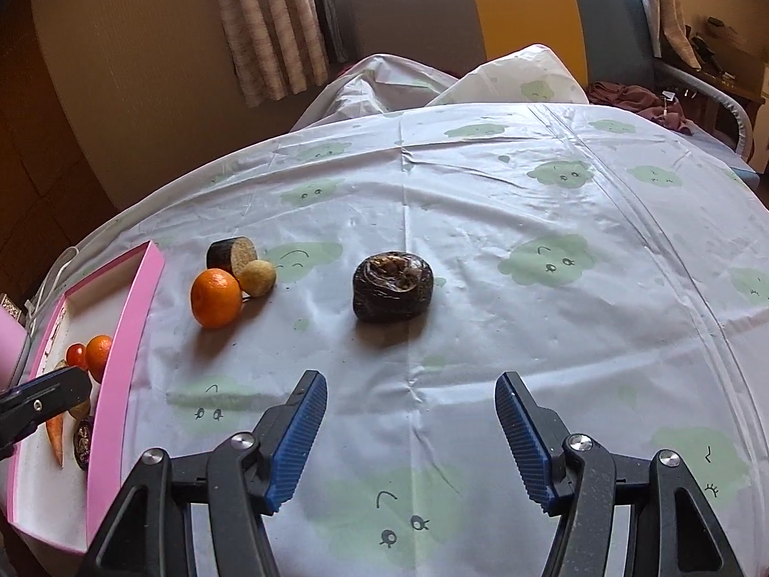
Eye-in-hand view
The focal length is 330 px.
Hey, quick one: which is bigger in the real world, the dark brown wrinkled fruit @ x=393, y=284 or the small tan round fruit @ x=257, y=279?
The dark brown wrinkled fruit.
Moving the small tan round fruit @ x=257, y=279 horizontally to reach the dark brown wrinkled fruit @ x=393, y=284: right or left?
Right.
